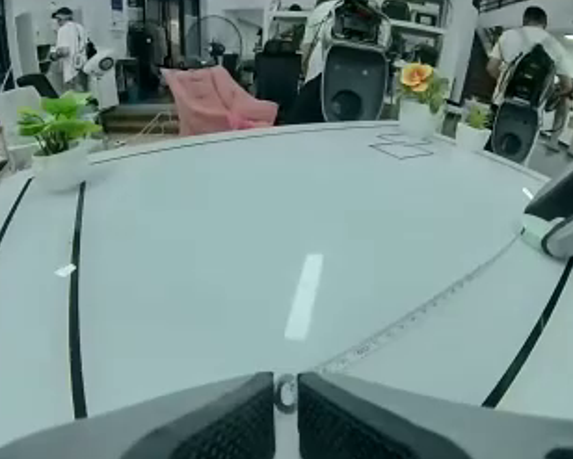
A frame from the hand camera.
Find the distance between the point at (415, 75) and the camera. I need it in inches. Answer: About 18.1in from the camera.
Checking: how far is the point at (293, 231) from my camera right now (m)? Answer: I'd estimate 0.223m.
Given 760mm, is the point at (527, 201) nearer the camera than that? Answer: Yes
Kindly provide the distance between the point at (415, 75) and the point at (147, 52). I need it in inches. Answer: Roughly 244.4in.
